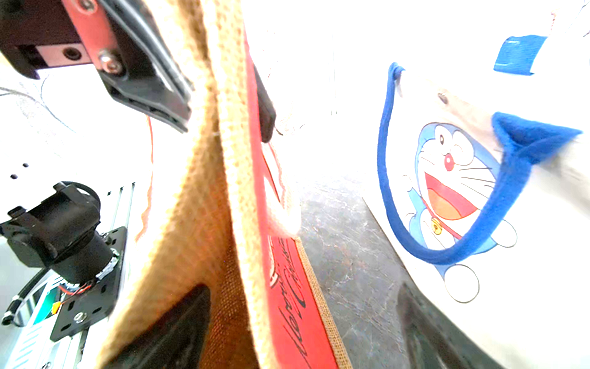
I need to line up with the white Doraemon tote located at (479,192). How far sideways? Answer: 0.157 metres right
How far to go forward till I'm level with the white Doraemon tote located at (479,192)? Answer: Approx. 0.098 metres
